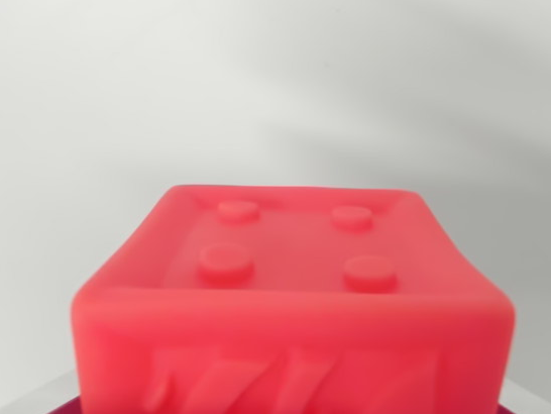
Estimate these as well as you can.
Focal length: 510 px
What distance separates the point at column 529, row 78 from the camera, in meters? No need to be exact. 0.20
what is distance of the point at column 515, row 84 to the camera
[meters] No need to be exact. 0.20
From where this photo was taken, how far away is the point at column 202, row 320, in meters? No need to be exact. 0.07
